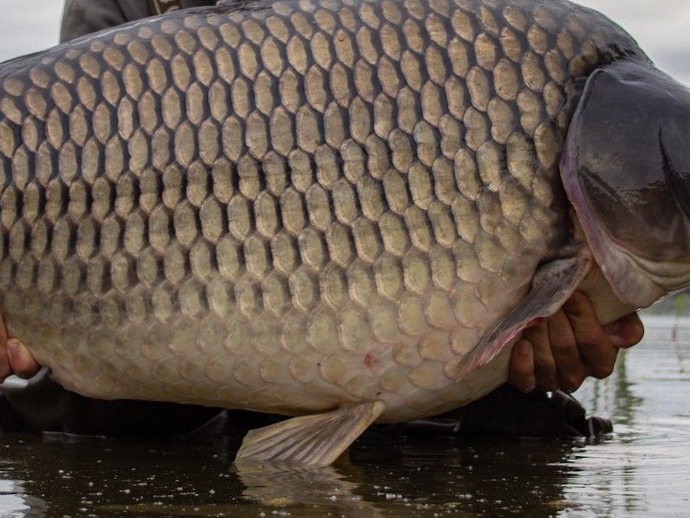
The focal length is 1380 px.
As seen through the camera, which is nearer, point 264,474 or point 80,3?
point 264,474

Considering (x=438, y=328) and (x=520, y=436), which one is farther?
(x=520, y=436)

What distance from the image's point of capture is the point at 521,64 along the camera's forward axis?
6.74ft

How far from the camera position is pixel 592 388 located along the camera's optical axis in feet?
13.3

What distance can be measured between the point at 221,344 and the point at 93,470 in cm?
27

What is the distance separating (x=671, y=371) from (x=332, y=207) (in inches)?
111

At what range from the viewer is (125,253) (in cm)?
206

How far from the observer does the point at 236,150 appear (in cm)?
202

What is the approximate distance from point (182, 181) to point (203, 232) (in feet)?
0.27

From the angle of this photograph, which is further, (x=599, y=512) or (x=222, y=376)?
(x=222, y=376)

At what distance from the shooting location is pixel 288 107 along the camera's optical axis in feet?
6.65

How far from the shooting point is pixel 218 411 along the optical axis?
107 inches

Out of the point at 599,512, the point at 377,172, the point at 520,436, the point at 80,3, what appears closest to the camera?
the point at 599,512

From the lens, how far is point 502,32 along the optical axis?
207 cm

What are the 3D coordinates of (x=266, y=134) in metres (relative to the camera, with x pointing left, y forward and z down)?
(0.12, 2.02, -0.18)

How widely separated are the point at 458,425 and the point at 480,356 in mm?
618

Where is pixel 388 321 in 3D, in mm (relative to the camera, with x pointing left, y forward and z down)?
(-62, 2026, 89)

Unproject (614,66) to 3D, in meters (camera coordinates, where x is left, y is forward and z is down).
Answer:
(-0.40, 2.08, -0.29)

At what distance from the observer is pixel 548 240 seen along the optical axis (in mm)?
2045

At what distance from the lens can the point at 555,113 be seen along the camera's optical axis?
204 cm

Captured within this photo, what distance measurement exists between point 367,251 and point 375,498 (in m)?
0.39

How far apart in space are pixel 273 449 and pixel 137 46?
0.65 m

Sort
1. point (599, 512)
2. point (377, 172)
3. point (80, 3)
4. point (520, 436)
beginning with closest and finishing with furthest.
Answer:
point (599, 512), point (377, 172), point (520, 436), point (80, 3)
